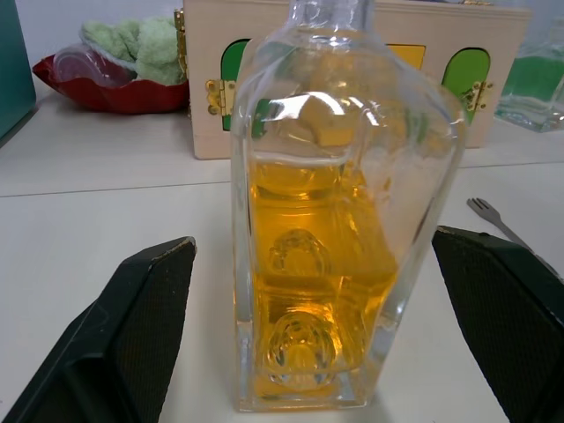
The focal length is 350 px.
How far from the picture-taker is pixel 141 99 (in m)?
0.368

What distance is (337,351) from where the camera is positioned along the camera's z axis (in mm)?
115

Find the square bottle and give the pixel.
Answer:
[329,239]

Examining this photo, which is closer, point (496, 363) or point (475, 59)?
point (496, 363)

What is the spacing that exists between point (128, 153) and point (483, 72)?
1.108 feet

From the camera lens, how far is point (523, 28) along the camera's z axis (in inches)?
12.14

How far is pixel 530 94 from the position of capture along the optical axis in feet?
1.412

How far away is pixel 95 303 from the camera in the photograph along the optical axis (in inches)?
2.52

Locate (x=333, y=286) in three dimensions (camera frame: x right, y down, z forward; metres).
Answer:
(0.015, 0.023, 0.103)

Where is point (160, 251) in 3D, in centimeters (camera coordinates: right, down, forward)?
(-2.9, 1.0, 8.3)

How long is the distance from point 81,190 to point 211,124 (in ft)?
0.368

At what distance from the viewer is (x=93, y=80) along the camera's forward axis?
0.346 m

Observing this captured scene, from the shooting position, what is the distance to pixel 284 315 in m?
0.109

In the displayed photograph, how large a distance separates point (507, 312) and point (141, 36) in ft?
1.329

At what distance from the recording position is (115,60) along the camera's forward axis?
0.372 metres

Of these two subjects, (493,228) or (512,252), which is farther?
(493,228)

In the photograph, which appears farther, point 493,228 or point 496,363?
point 493,228

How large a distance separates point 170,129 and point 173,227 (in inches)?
7.13
